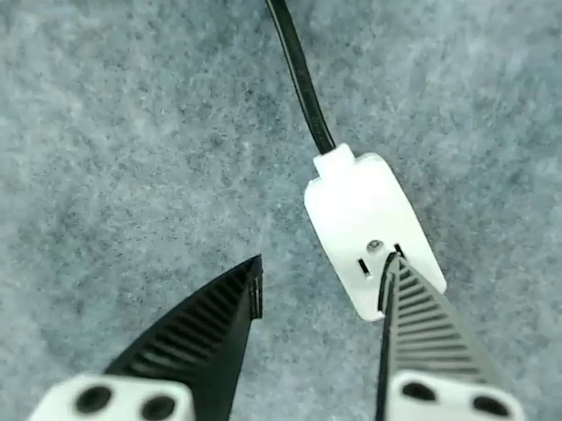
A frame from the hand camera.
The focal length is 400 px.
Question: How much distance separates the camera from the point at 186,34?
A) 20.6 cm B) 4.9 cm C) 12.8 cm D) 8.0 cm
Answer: C) 12.8 cm

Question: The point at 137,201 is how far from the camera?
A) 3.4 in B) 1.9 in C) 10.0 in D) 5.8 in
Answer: D) 5.8 in

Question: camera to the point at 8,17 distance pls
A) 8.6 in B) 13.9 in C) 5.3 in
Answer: C) 5.3 in

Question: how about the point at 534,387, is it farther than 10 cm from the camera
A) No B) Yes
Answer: B) Yes

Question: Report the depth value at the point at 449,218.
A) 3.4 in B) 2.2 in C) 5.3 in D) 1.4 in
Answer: C) 5.3 in

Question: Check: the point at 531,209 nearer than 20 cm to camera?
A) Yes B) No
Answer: A) Yes

